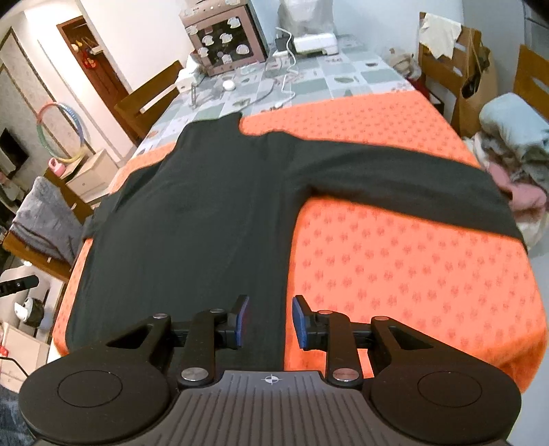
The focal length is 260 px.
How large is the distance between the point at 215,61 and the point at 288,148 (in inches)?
31.64

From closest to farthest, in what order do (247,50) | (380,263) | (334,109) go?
(380,263)
(334,109)
(247,50)

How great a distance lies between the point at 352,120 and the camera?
17.22 inches

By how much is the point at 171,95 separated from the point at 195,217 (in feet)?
3.39

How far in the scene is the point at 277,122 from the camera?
0.51 m

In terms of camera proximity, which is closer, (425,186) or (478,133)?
(425,186)

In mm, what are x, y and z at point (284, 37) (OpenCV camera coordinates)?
(49, -750, 739)

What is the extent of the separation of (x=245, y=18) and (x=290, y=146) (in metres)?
0.74

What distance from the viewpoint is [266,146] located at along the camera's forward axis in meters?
0.42

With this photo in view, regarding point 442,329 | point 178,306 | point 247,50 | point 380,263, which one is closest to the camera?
point 442,329

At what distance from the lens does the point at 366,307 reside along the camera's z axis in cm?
24.3

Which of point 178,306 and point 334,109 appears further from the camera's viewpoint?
point 334,109

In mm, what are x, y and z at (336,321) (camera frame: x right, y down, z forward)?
(24, 31, 89)

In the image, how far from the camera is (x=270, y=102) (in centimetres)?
59.0

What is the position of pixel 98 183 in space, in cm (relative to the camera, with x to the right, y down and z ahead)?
(-199.9, -64.2, 243.6)

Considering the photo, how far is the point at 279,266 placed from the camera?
0.977 ft

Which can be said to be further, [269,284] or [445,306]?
[269,284]

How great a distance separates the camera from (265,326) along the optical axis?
260 millimetres

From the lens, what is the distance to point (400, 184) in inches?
11.89

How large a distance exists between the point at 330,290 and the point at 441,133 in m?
0.35

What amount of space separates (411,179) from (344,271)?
158 millimetres

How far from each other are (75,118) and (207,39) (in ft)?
7.60

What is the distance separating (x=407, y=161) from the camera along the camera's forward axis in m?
0.33
